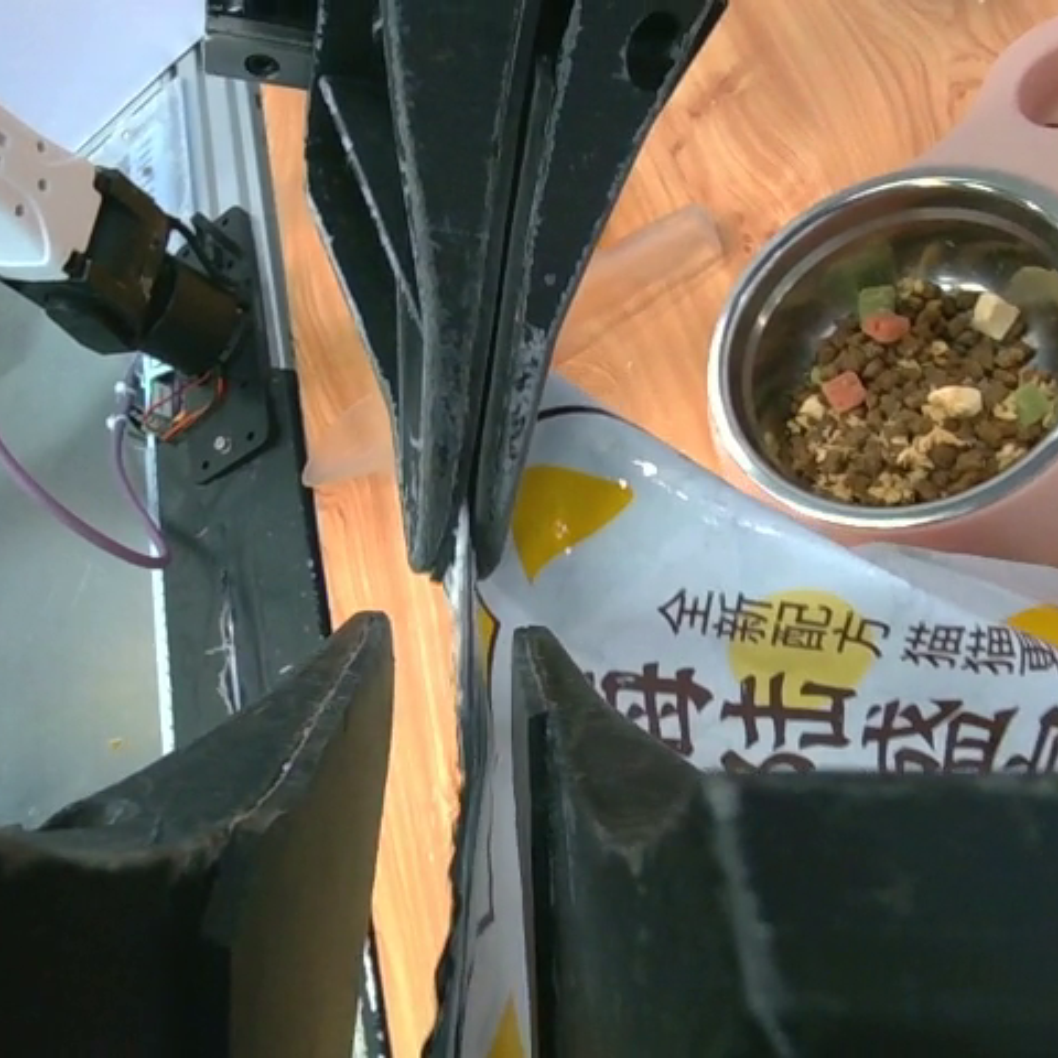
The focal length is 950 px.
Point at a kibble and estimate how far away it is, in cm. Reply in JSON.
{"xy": [920, 408], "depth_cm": 33.6}
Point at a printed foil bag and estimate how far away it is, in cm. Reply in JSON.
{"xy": [790, 651], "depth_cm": 17.3}
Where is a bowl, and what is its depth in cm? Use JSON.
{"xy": [966, 230], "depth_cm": 34.1}
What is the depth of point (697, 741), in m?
0.175
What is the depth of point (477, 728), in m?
0.162
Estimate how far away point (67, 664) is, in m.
0.630
